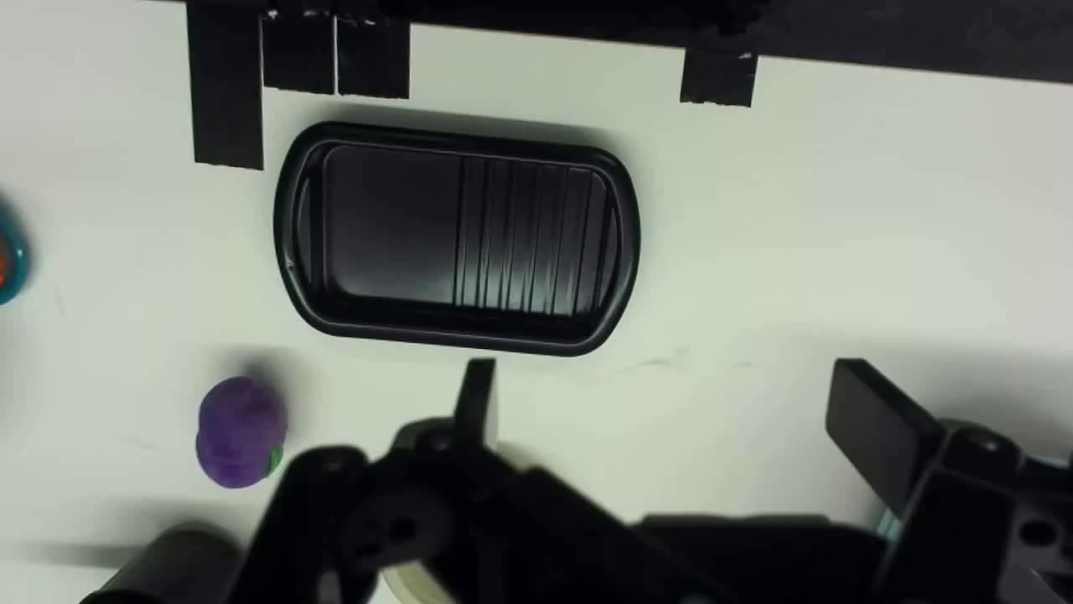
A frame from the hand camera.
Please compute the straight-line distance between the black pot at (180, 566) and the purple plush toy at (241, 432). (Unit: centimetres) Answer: Around 14.8 centimetres.
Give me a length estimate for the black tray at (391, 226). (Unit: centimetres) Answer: Estimated 25.9 centimetres.
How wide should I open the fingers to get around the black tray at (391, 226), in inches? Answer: Probably around 6.0 inches.
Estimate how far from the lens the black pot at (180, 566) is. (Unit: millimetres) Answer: Maybe 498 millimetres.
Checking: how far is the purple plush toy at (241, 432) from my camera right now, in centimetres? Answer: Close to 44.8 centimetres.
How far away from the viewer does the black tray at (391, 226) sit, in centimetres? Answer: It's roughly 45.6 centimetres from the lens.
